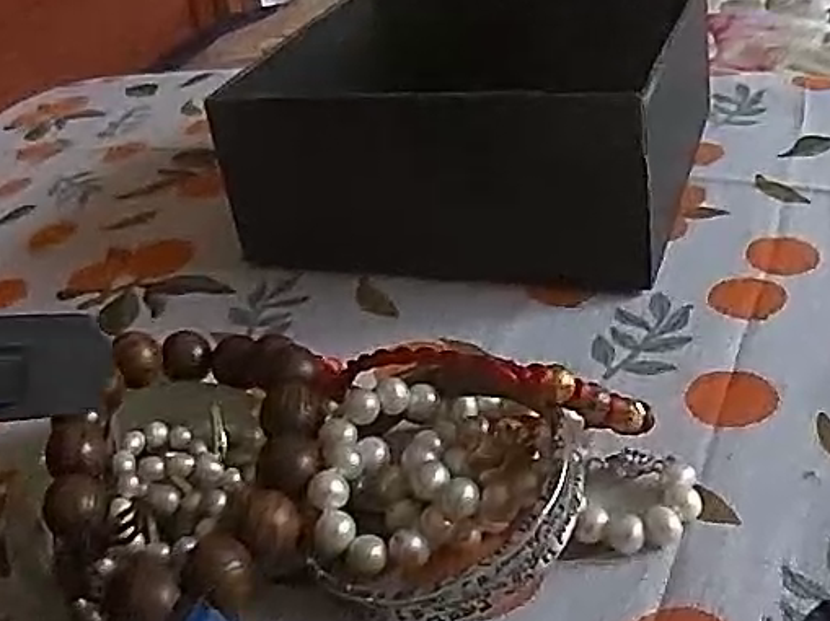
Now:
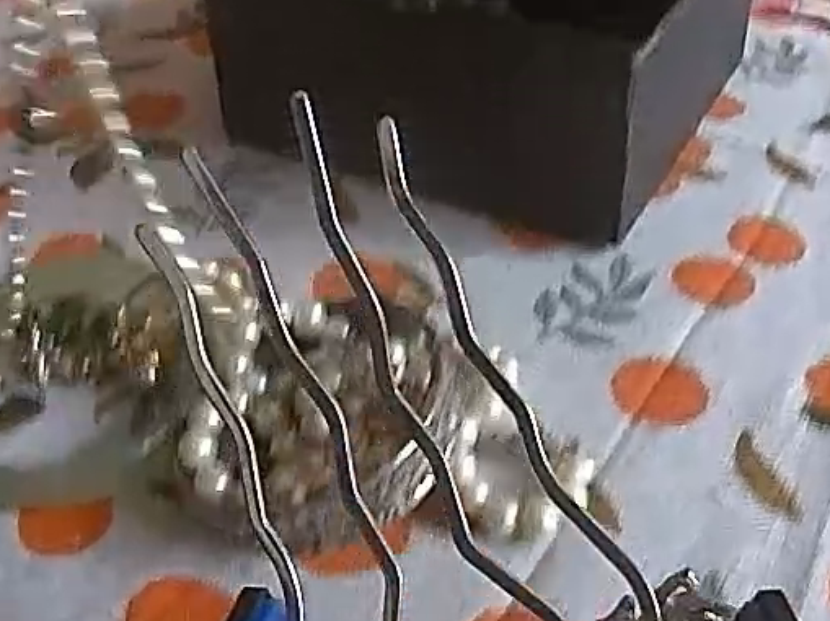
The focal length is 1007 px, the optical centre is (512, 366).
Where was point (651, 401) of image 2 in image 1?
[727, 409]
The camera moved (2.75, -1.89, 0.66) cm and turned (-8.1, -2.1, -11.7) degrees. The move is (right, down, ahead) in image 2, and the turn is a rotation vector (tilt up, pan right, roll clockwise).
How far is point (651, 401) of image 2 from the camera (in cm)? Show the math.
Match in image 1: (727, 409)
Lens distortion: small
Without the rotation = (727, 409) rotated by (8.1, 2.1, 11.7) degrees = (767, 314)
Disparity in x = 767 - 651 = 116 px
Pixels from centre = 767 - 512 = 255 px
Depth = (focal length * move right - pixels from centre * move ahead) / disparity = (1007 * 2.75 - 255 * 0.66) / 116 = (2769.25 - 168.3) / 116 = 2600.95 / 116 = 22.4 cm
